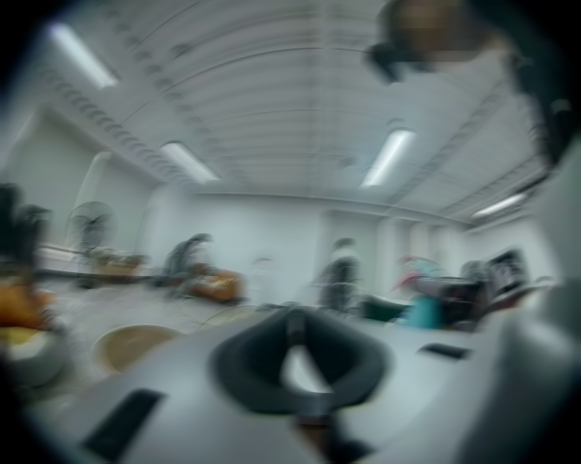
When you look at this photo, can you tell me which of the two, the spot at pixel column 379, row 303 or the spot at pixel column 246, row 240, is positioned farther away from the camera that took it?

spot at pixel column 246, row 240

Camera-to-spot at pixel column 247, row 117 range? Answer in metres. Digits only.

1.52

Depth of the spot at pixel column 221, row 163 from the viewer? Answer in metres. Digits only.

2.41

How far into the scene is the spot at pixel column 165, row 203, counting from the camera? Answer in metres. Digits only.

3.00

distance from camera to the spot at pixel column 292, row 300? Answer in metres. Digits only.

2.86

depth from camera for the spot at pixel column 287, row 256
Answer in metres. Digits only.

3.11

